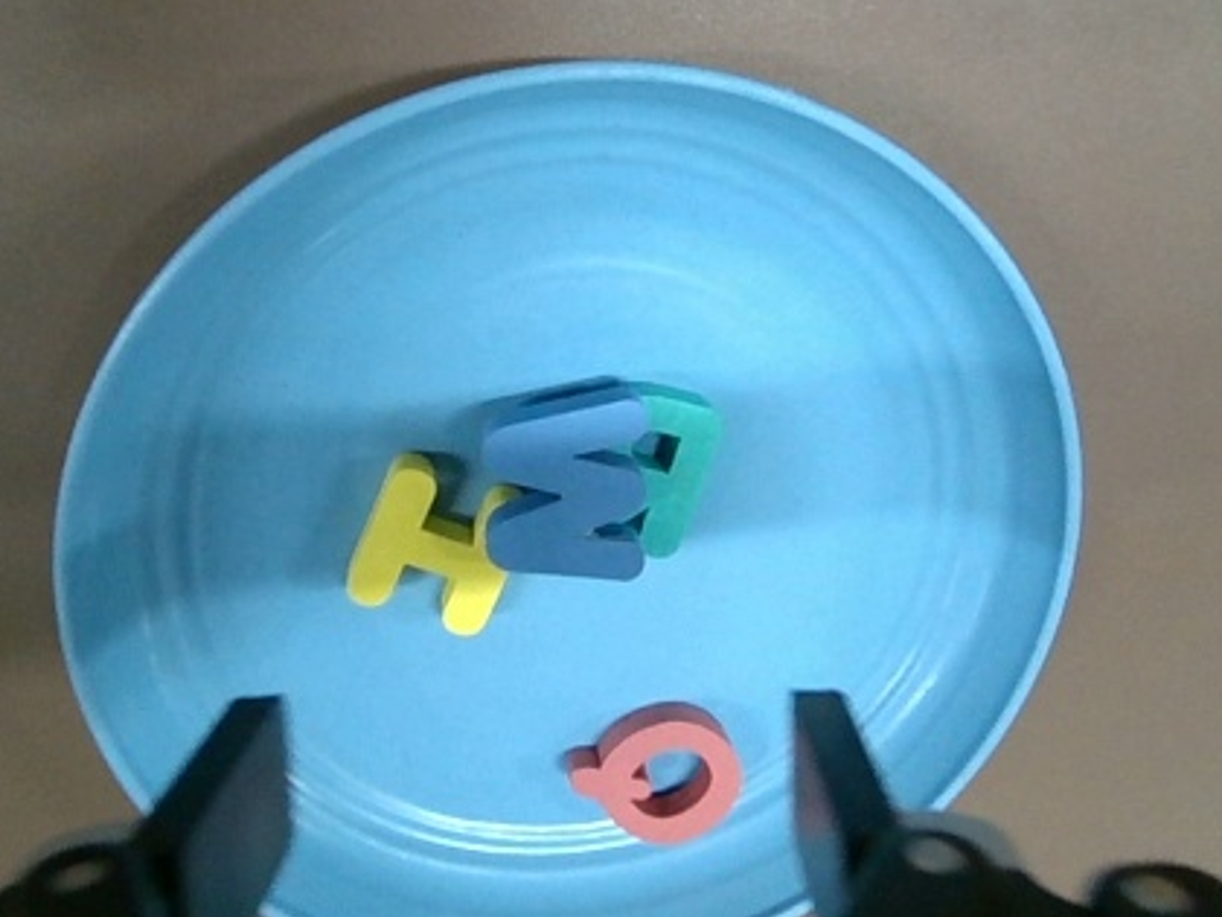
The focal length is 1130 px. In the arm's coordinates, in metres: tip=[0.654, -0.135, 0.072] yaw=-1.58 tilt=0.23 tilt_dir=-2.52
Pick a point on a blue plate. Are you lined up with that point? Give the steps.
Blue plate: pixel (528, 228)
Where the gripper would land: (513, 537)
Error right in the picture ≈ 0.005 m
Error up in the picture ≈ 0.059 m
Picture right, in the arm's axes = (cos(yaw), sin(yaw)) = (cos(-1.58), sin(-1.58)) = (-0.009, -1.000)
Picture up, in the arm's axes = (-sin(yaw), cos(yaw)) = (1.000, -0.009)
Move = error right · picture right + error up · picture up = 0.005 · (-0.009, -1.000) + 0.059 · (1.000, -0.009) = (0.059, -0.006) m
New position = tip + move = (0.654, -0.135) + (0.059, -0.006) = (0.713, -0.141) m
Length of the move = √(0.059² + (-0.006)²) = 0.059 m
Lined up (within 0.02 m)? 0.059 ≥ 0.02, so no
